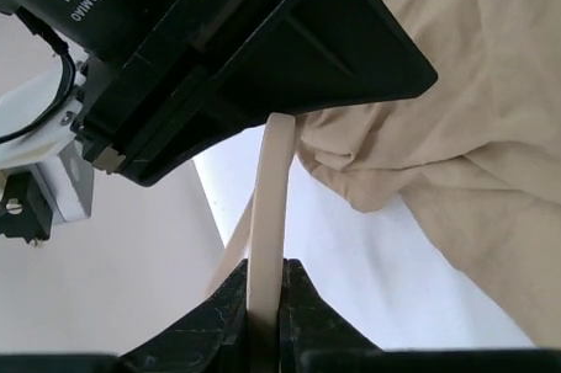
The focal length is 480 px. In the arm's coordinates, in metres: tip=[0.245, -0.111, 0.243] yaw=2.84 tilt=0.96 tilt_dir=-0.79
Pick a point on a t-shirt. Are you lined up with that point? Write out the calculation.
T-shirt: pixel (518, 86)
Spot straight below the gripper: (554, 138)
Error right in the picture ~ -0.026 m
Error up in the picture ~ 0.021 m
Picture right, in the arm's axes = (cos(yaw), sin(yaw)) = (cos(2.84), sin(2.84)) = (-0.955, 0.297)
Picture up, in the arm's axes = (-sin(yaw), cos(yaw)) = (-0.297, -0.955)
Move = error right * picture right + error up * picture up = -0.026 * (-0.955, 0.297) + 0.021 * (-0.297, -0.955) = (0.019, -0.028) m
New position = tip + move = (0.245, -0.111) + (0.019, -0.028) = (0.264, -0.139) m
Length of the move = sqrt(0.019**2 + (-0.028)**2) = 0.034 m
Lined up (within 0.02 m)? 0.034 >= 0.02, so no
